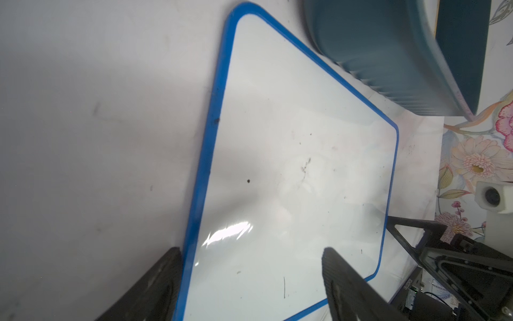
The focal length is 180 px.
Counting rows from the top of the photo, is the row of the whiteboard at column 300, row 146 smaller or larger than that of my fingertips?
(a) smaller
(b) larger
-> a
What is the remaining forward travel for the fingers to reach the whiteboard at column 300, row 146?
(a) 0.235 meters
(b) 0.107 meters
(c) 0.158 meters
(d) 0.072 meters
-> d
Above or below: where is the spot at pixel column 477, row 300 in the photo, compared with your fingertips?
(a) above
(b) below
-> b
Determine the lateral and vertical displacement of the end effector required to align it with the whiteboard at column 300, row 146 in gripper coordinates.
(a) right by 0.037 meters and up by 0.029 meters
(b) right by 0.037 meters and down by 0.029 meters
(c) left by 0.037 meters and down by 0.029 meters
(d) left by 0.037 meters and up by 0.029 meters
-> a
